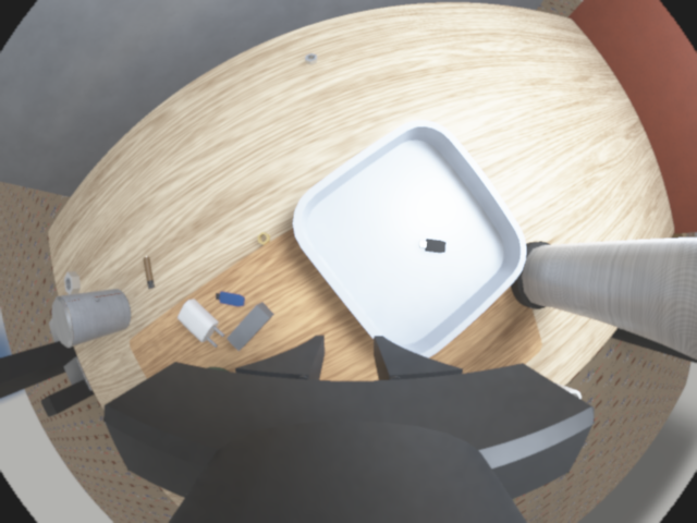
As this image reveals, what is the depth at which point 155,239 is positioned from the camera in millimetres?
278

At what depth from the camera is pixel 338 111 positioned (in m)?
0.278

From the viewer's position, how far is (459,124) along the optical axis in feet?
0.914

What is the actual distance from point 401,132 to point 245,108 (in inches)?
8.27

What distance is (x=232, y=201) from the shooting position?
278mm

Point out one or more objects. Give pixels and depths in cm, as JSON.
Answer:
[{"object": "tray", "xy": [390, 226], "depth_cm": 27.5}, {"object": "charger", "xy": [198, 321], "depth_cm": 25.4}, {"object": "nut", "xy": [266, 241], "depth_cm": 27.1}, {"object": "block", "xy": [249, 326], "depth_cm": 25.8}, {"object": "battery", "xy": [148, 272], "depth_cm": 26.9}, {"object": "plug", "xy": [433, 245], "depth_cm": 27.0}]

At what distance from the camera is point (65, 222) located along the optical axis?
0.908 ft

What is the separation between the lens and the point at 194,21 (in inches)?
9.20

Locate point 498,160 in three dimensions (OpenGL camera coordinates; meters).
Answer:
(0.201, 0.135, -0.279)

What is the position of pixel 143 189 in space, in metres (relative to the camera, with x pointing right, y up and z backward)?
(-0.305, 0.108, -0.277)

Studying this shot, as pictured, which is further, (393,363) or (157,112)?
(157,112)

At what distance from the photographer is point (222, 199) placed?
0.278 m

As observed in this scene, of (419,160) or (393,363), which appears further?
(419,160)

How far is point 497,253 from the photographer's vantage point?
0.276 meters

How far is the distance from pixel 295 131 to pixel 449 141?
18.2cm

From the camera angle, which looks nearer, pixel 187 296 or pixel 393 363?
pixel 393 363

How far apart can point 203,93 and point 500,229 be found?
457mm

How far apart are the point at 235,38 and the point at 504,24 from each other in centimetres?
54.5
